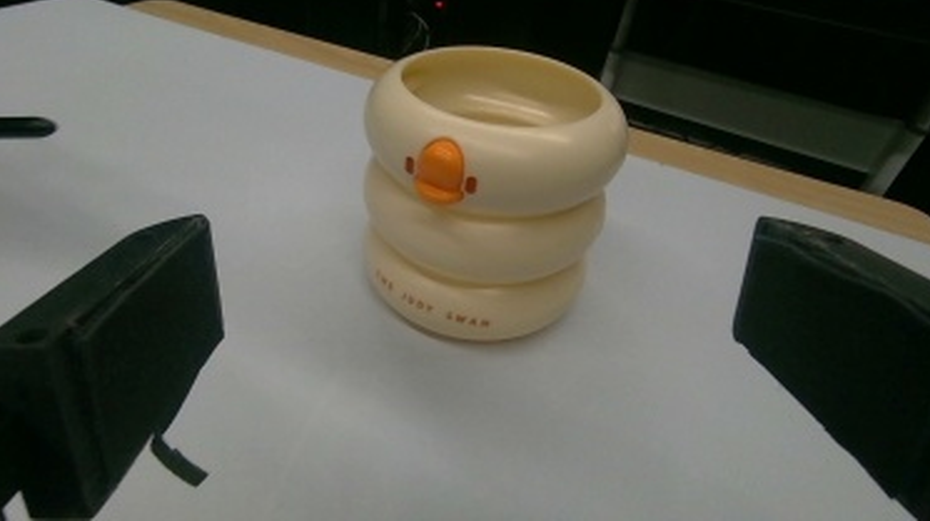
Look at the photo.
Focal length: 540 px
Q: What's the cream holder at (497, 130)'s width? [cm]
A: 9.2 centimeters
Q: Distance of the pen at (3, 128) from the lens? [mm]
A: 188 millimeters
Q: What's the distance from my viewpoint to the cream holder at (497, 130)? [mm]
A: 176 millimeters
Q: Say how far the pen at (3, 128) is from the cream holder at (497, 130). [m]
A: 0.171 meters
